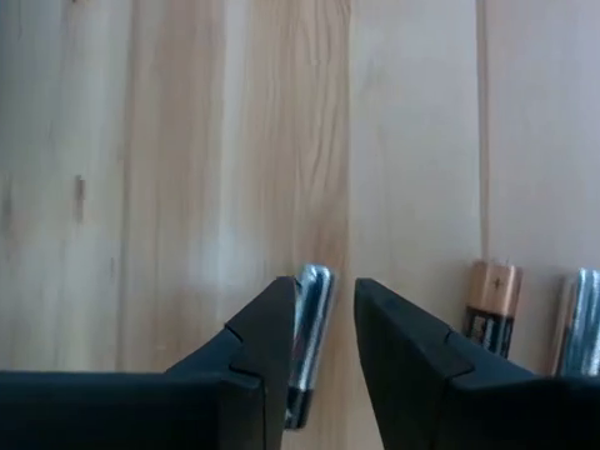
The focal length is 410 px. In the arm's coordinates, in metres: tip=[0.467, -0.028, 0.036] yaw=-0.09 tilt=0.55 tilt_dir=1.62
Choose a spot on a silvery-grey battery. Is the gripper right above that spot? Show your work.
Silvery-grey battery: at (590, 288)
Spot straight below the gripper: (327, 300)
Gap right in the image ≈ 0.079 m
Gap up in the image ≈ 0.003 m
Image right, in the arm's axes = (cos(yaw), sin(yaw)) = (cos(-0.09), sin(-0.09)) = (0.996, -0.090)
Image up, in the arm's axes = (-sin(yaw), cos(yaw)) = (0.090, 0.996)
Move = gap right × image right + gap up × image up = 0.079 × (0.996, -0.090) + 0.003 × (0.090, 0.996) = (0.079, -0.004) m
New position = tip + move = (0.467, -0.028) + (0.079, -0.004) = (0.546, -0.032) m
Length of the move = √(0.079² + (-0.004)²) = 0.079 m
Lined up (within 0.02 m)? 0.079 ≥ 0.02, so no
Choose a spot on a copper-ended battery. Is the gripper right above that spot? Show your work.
Copper-ended battery: at (495, 279)
Spot straight below the gripper: (327, 300)
Gap right in the image ≈ 0.053 m
Gap up in the image ≈ 0.006 m
Image right, in the arm's axes = (cos(yaw), sin(yaw)) = (cos(-0.09), sin(-0.09)) = (0.996, -0.090)
Image up, in the arm's axes = (-sin(yaw), cos(yaw)) = (0.090, 0.996)
Move = gap right × image right + gap up × image up = 0.053 × (0.996, -0.090) + 0.006 × (0.090, 0.996) = (0.053, 0.001) m
New position = tip + move = (0.467, -0.028) + (0.053, 0.001) = (0.520, -0.027) m
Length of the move = √(0.053² + 0.001²) = 0.053 m
Lined up (within 0.02 m)? 0.053 ≥ 0.02, so no
